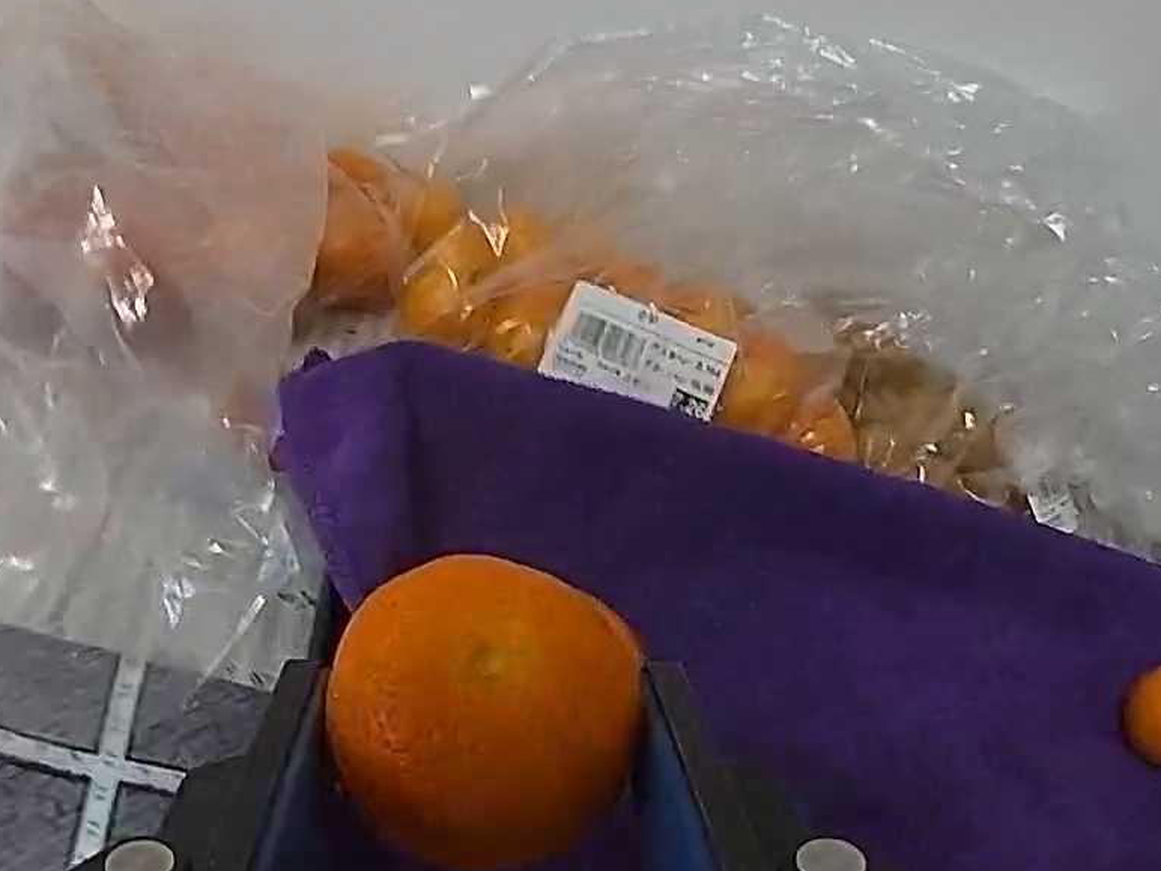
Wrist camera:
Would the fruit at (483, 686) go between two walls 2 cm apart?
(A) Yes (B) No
B

